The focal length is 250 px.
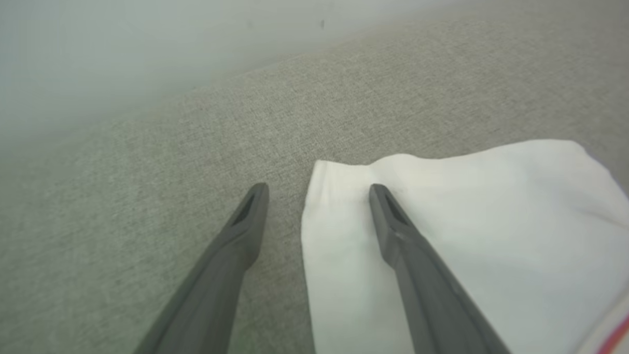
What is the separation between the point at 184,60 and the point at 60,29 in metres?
0.097

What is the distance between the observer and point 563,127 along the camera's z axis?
0.140m

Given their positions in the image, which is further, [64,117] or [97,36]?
[64,117]

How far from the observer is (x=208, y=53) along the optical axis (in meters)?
0.262

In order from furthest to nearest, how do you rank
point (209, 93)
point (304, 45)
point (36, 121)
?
point (304, 45)
point (36, 121)
point (209, 93)

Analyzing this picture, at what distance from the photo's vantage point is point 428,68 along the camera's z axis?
0.542ft

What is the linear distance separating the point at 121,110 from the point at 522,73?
14.21 inches

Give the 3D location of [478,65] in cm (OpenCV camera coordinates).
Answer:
(11.2, -7.6, 17.1)

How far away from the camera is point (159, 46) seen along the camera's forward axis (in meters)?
0.233

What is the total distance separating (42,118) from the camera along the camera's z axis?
223 mm

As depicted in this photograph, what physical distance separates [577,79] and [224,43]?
304 mm

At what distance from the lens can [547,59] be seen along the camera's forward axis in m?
0.181

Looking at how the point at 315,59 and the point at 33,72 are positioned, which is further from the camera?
the point at 33,72

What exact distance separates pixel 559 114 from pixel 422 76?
0.275 feet

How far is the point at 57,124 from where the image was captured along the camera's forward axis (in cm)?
23.5

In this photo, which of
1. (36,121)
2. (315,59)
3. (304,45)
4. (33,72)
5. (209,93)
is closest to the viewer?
(209,93)

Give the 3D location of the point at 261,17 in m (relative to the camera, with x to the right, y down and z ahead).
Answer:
(-0.056, -0.168, 0.262)

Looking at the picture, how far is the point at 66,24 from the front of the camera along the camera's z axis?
0.602 feet

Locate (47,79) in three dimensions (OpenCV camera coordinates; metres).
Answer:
(-0.233, -0.086, 0.203)

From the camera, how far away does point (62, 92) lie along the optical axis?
217mm

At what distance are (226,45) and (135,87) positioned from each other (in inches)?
4.07

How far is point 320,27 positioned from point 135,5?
0.194m
